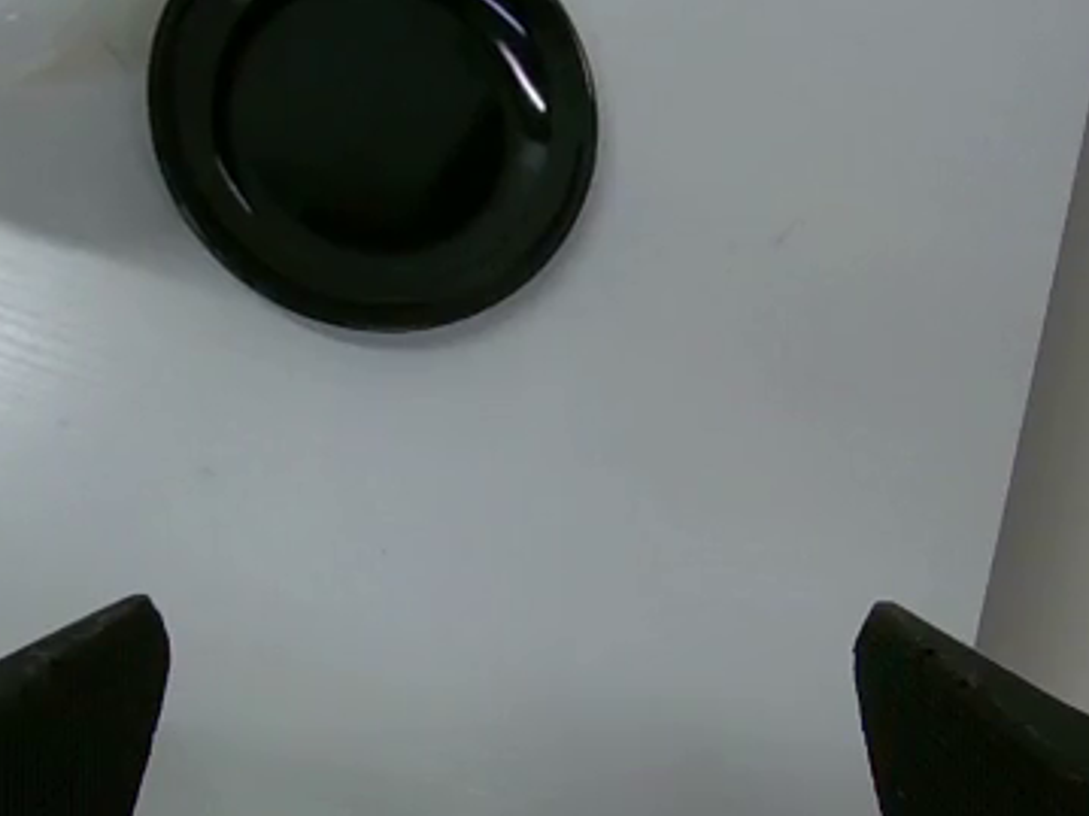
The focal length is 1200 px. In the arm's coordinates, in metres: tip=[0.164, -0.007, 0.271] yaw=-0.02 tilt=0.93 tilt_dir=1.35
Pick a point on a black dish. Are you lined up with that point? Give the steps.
Black dish: at (368, 80)
Spot straight below the gripper: (342, 550)
Offset right in the image ≈ 0.006 m
Offset up in the image ≈ 0.157 m
Image right, in the arm's axes = (cos(yaw), sin(yaw)) = (cos(-0.02), sin(-0.02)) = (1.000, -0.020)
Image up, in the arm's axes = (-sin(yaw), cos(yaw)) = (0.020, 1.000)
Move = offset right · image right + offset up · image up = 0.006 · (1.000, -0.020) + 0.157 · (0.020, 1.000) = (0.009, 0.157) m
New position = tip + move = (0.164, -0.007) + (0.009, 0.157) = (0.173, 0.150) m
Distance to move = √(0.009² + 0.157²) = 0.157 m
Lined up (within 0.02 m)? 0.157 ≥ 0.02, so no
